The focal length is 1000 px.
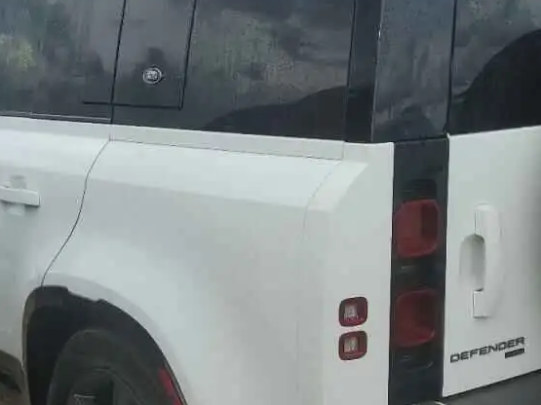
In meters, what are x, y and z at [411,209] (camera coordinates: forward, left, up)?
(2.07, -0.30, -0.02)

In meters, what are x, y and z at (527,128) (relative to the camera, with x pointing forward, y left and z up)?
(2.25, -0.59, 0.17)

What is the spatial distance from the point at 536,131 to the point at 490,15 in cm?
29

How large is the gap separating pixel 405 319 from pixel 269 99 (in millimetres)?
581

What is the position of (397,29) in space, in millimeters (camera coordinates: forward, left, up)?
(2074, -264, 358)

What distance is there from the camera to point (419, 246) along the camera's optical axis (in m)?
2.09

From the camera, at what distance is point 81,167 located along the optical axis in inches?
107

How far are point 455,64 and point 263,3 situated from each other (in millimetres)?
477

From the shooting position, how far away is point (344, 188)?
200 cm

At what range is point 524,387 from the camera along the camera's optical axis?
2.30 meters

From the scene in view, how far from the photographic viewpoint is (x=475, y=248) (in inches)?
86.2

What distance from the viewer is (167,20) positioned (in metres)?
2.58

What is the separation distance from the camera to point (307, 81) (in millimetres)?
2172

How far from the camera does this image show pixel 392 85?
81.1 inches

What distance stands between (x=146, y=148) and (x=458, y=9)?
0.88 meters

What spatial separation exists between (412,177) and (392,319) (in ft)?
1.00

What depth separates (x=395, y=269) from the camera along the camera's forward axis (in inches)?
81.6

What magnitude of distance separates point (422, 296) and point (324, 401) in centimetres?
31
